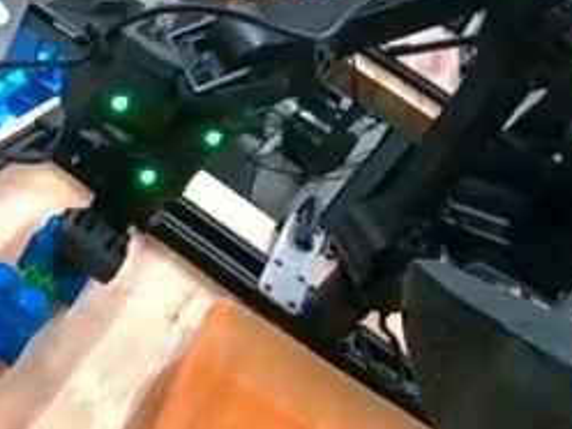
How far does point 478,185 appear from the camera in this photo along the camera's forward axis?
7.534ft

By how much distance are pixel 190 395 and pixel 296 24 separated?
1.087 ft

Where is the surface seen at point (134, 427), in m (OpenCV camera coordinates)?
(-0.122, 0.171, 0.596)

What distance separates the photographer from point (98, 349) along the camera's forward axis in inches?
24.94

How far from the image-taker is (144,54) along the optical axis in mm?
493

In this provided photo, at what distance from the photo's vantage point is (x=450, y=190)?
727 millimetres

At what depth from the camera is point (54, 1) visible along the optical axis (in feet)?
6.401

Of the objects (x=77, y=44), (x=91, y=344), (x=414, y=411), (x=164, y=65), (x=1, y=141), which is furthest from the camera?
(x=77, y=44)

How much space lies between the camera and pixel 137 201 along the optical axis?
57.5 cm

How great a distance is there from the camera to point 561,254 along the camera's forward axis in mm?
2277

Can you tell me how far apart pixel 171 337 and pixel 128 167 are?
208 mm

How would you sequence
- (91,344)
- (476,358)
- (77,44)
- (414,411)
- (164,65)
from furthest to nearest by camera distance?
(77,44), (414,411), (91,344), (164,65), (476,358)

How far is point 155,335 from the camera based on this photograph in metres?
0.689

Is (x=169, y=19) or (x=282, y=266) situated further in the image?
(x=282, y=266)

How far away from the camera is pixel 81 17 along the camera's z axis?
196.6cm

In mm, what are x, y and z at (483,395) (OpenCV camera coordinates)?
(22, 21, 94)

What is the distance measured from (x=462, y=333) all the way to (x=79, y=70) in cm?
47.0

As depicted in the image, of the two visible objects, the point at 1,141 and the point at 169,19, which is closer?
the point at 169,19

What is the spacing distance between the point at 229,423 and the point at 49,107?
16.57 inches

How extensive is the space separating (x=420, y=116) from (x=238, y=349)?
3.713ft

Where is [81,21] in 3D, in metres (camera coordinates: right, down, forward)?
(-0.552, -0.522, 1.940)

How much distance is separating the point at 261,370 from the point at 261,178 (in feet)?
6.875

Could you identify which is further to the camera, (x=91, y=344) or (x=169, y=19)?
(x=91, y=344)
